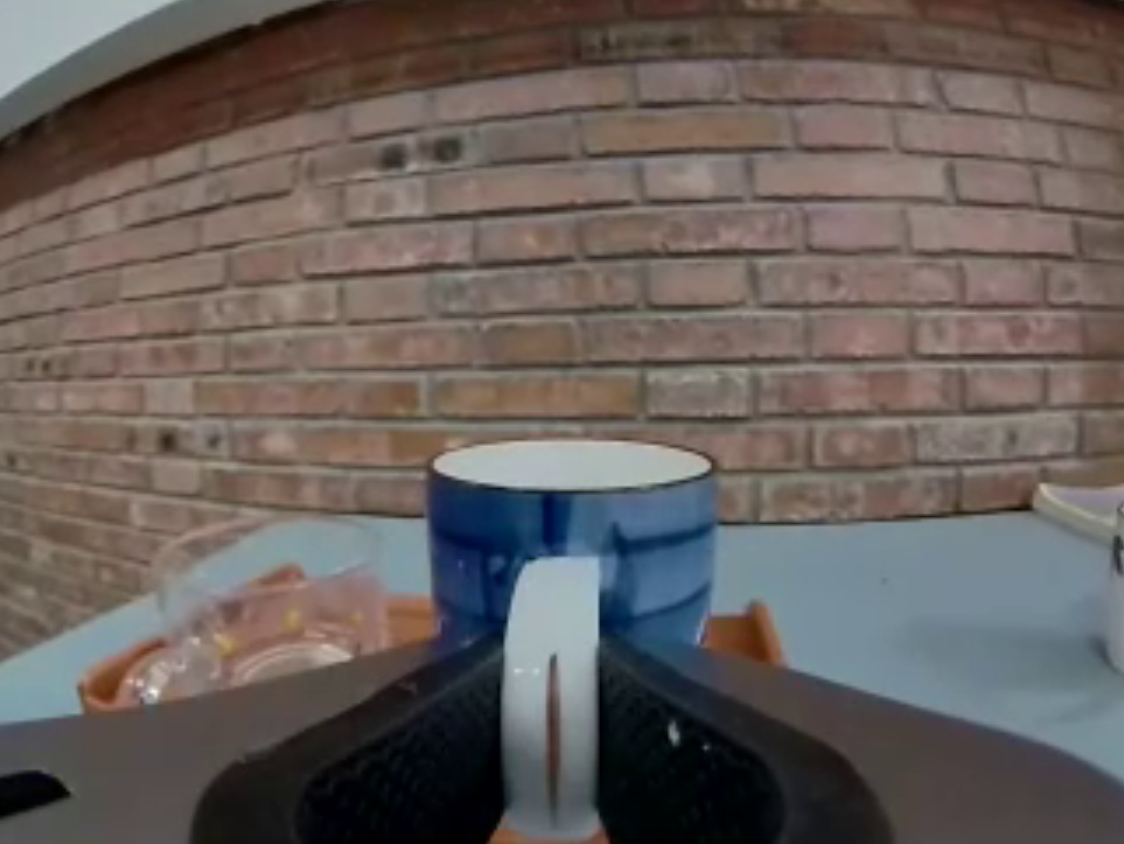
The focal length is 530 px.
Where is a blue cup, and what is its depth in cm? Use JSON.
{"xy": [625, 502], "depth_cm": 11.9}
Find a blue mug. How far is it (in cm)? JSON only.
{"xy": [554, 541], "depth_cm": 11.7}
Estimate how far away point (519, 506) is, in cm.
11.9
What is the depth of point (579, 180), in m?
0.562
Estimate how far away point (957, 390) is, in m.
0.499
